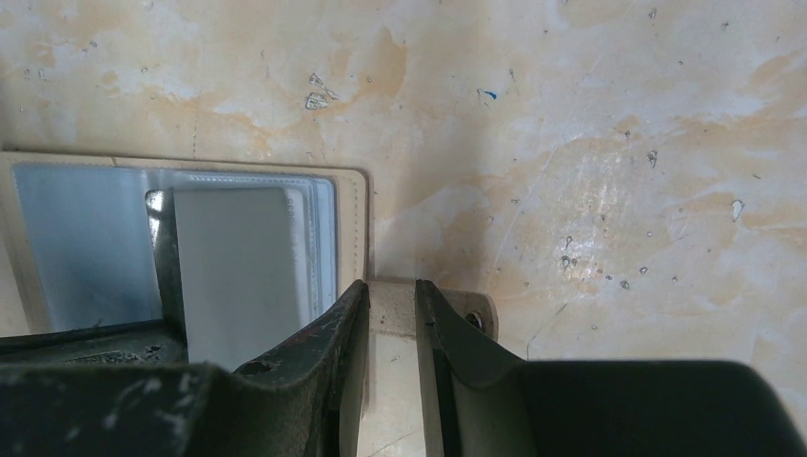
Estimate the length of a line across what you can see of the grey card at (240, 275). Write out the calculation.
Physical span: about 4.4 cm
Edges: (182, 282), (293, 270)
Apparent span = sqrt((293 - 182)^2 + (282 - 270)^2) = 112 px
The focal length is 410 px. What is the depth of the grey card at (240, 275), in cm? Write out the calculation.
Depth = focal length * physical span / apparent span = 410 * 4.4 / 112 = 16.1 cm
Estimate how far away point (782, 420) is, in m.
0.031
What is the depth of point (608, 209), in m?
0.133
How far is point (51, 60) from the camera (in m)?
0.158
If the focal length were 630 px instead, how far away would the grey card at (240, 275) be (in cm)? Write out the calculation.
Depth = focal length * physical span / apparent span = 630 * 4.4 / 112 = 24.8 cm
